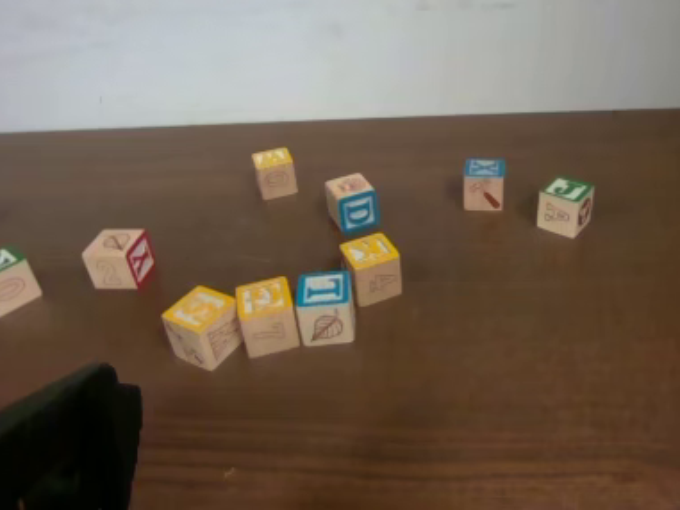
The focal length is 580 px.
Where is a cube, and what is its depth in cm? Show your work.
Location: (200, 320)
Edges: (175, 353), (234, 299)
Apparent size = √((234 − 175)² + (353 − 299)²) = 80 px
Physical size ≈ 4.7 cm
Depth = focal length × physical size / apparent size = 580 × 4.7 / 80 = 34.1 cm
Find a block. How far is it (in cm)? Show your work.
Location: (266, 320)
Edges: (259, 281), (274, 351)
Apparent size = √((274 − 259)² + (351 − 281)²) = 72 px
Physical size ≈ 4.1 cm
Depth = focal length × physical size / apparent size = 580 × 4.1 / 72 = 33.0 cm
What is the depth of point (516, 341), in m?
0.334
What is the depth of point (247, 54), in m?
0.598
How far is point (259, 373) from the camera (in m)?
0.323
